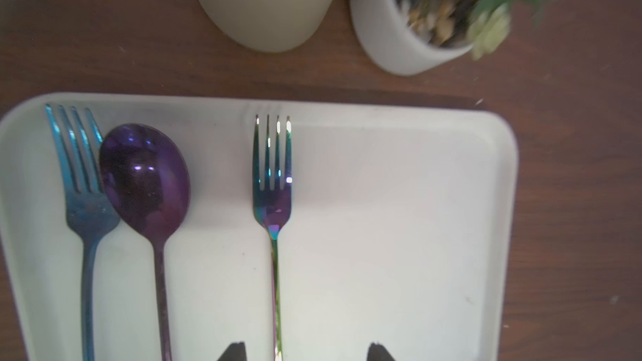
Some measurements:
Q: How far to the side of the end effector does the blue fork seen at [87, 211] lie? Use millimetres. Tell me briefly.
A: Approximately 111 mm left.
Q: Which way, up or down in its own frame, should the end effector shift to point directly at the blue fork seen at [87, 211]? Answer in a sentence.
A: In the gripper's frame, the vertical direction toward the blue fork seen at [87, 211] is up.
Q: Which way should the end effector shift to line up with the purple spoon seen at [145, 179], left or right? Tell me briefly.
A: Left.
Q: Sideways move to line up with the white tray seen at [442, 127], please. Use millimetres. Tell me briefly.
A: Should be 105 mm right.
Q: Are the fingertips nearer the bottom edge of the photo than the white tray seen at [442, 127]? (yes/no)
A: Yes.
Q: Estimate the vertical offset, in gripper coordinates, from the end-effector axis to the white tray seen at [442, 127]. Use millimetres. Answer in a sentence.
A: Move the gripper 59 mm up.
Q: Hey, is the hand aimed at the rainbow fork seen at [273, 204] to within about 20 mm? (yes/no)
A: No
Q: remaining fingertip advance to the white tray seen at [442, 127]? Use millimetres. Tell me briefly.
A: 124 mm along the approach axis.
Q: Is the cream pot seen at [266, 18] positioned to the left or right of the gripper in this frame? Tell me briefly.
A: From what I can see, left.
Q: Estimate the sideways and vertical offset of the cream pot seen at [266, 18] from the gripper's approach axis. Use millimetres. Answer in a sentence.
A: Move the gripper 17 mm left and 113 mm up.
